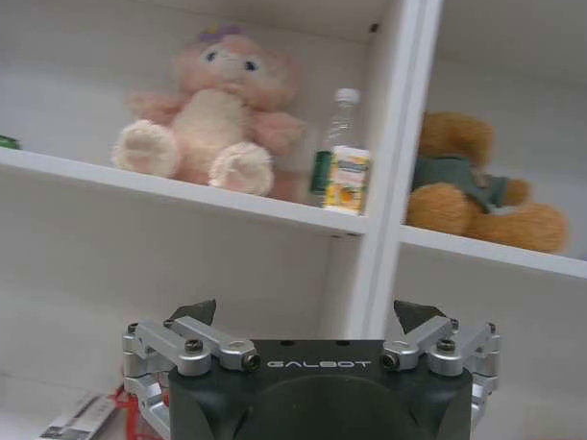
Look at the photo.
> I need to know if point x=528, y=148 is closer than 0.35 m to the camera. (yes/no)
no
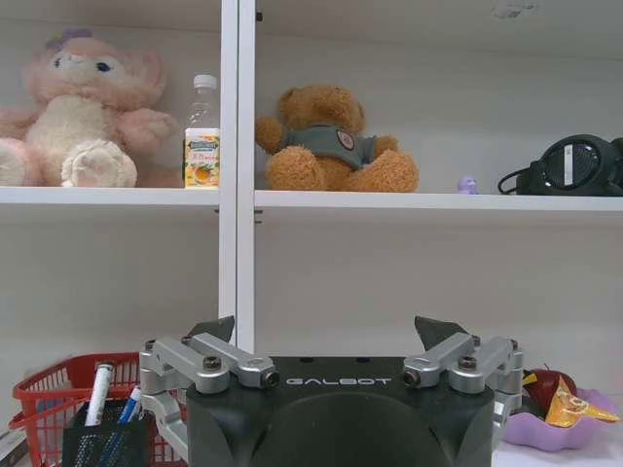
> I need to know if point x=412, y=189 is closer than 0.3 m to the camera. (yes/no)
no
